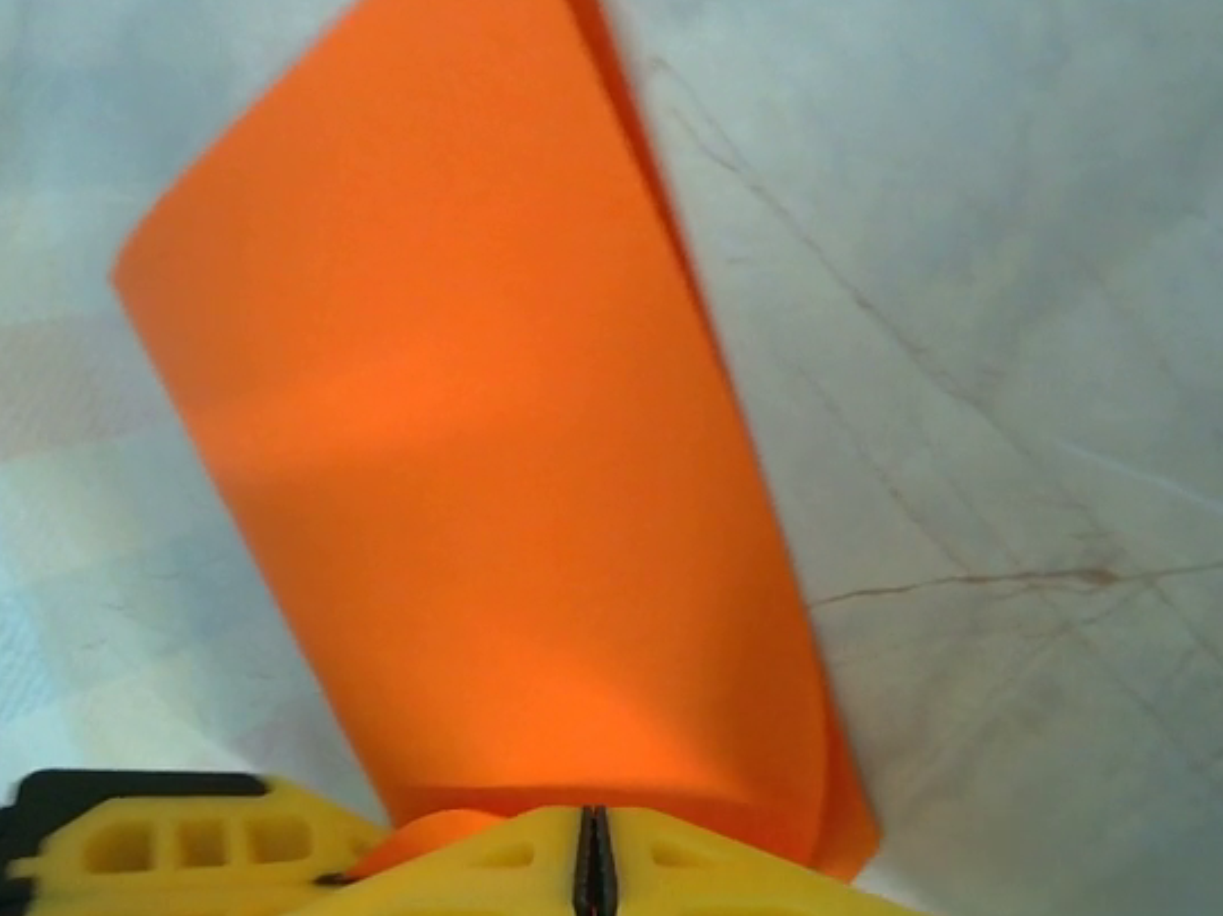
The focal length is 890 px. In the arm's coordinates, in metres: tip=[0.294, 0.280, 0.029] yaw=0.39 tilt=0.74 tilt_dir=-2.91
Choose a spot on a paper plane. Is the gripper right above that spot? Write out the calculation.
Paper plane: pixel (478, 469)
Spot straight below the gripper: (694, 773)
Offset right in the image ≈ -0.035 m
Offset up in the image ≈ 0.032 m
Image right, in the arm's axes = (cos(yaw), sin(yaw)) = (cos(0.39), sin(0.39)) = (0.925, 0.380)
Image up, in the arm's axes = (-sin(yaw), cos(yaw)) = (-0.380, 0.925)
Move = offset right × image right + offset up × image up = -0.035 × (0.925, 0.380) + 0.032 × (-0.380, 0.925) = (-0.045, 0.016) m
Target = tip + move = (0.294, 0.280) + (-0.045, 0.016) = (0.249, 0.296) m
Distance to move = √((-0.045)² + 0.016²) = 0.048 m
Lined up (within 0.02 m)? 0.048 ≥ 0.02, so no
